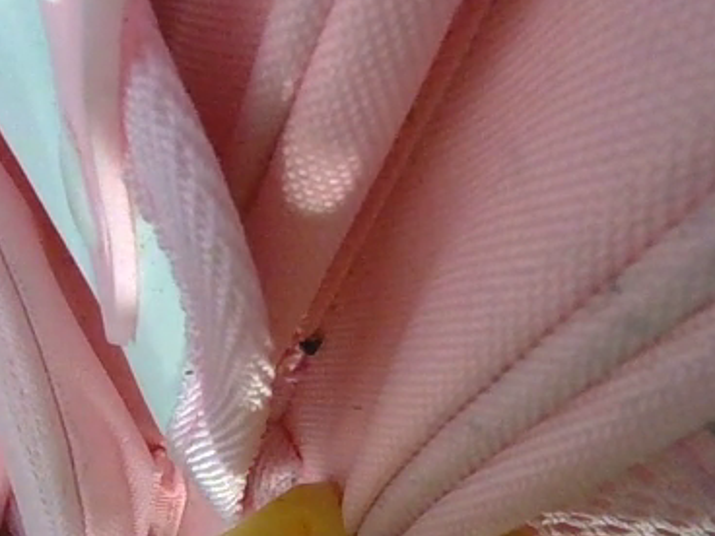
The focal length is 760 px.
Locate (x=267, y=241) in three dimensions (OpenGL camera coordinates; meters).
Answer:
(-0.010, 0.003, -0.083)

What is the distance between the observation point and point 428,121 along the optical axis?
7.6 cm

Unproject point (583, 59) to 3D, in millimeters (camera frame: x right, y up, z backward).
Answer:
(18, 17, -60)

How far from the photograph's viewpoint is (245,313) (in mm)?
81

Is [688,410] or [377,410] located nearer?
[688,410]

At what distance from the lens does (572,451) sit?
0.063 m

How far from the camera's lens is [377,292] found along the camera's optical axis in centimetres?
8.3

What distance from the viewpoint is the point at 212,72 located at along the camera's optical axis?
8.8 centimetres

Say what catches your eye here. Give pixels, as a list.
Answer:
- backpack (630, 148)

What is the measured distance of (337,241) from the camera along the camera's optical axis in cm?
8.0

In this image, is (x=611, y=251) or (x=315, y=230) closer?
(x=611, y=251)

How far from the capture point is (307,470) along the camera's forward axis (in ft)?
0.308

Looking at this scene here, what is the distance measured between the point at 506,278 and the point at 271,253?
1.13 inches

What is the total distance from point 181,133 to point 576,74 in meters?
0.039

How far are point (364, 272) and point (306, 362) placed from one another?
1.5cm

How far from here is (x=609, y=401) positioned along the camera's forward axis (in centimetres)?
6.1
